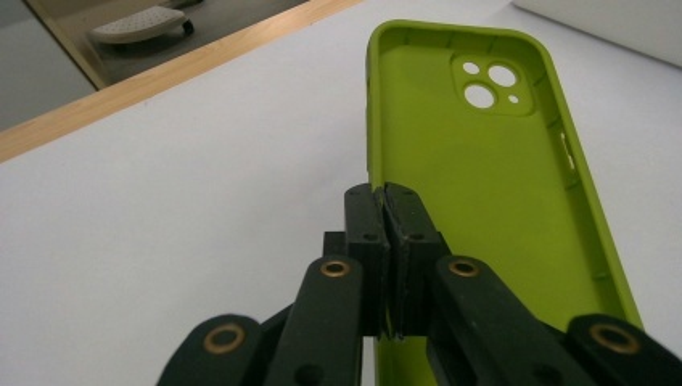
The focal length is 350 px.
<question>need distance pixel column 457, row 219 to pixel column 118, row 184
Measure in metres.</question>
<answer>The vector from pixel column 457, row 219 to pixel column 118, row 184 has a length of 0.296 meters.</answer>
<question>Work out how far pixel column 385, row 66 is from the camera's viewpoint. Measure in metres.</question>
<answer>Pixel column 385, row 66 has a depth from the camera of 0.137 meters.</answer>
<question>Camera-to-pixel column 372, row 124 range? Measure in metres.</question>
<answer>Pixel column 372, row 124 lies at roughly 0.107 meters from the camera.</answer>
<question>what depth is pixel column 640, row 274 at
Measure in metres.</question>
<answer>Measured from the camera, pixel column 640, row 274 is 0.203 meters away.</answer>
